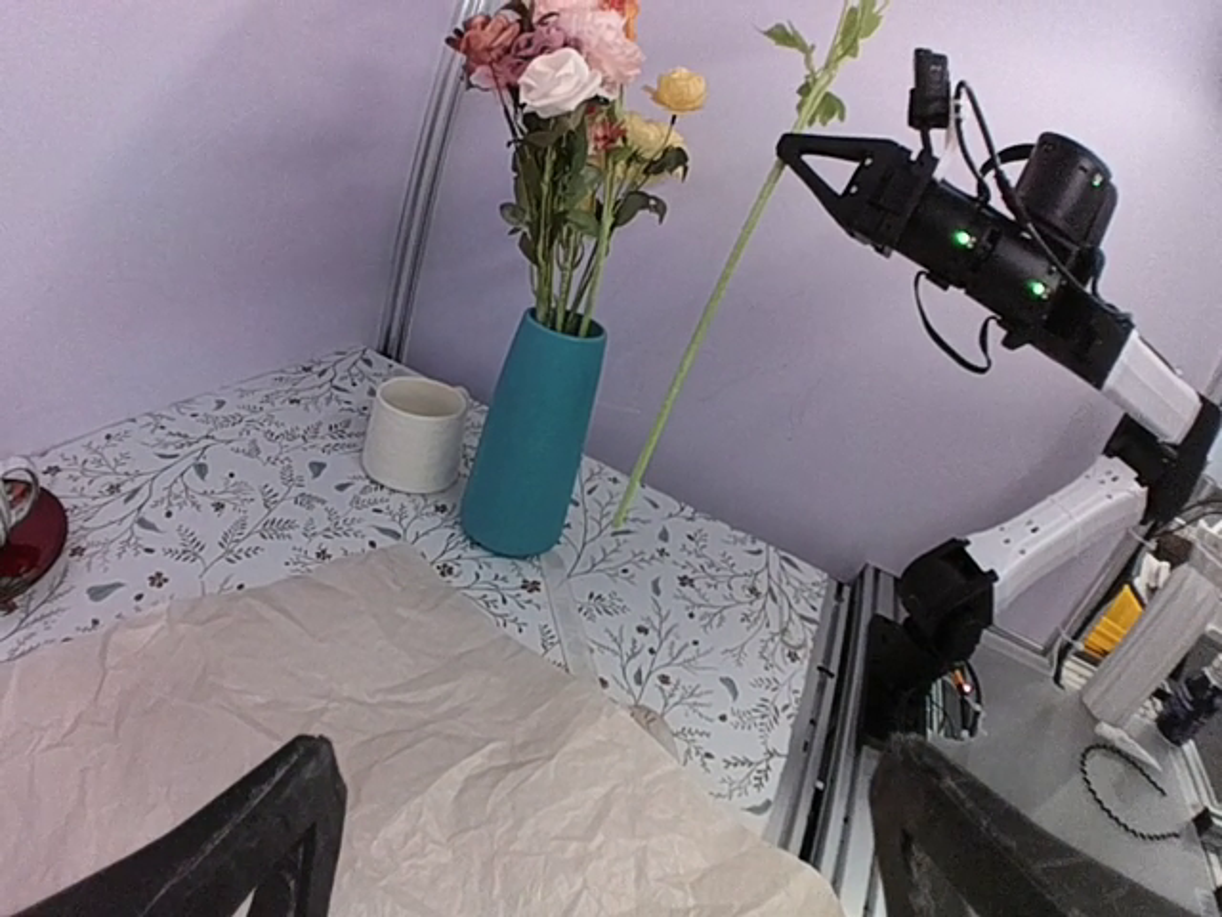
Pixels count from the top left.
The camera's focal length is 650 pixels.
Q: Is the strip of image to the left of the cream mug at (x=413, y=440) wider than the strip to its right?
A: no
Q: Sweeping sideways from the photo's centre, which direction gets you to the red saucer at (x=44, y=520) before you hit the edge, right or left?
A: left
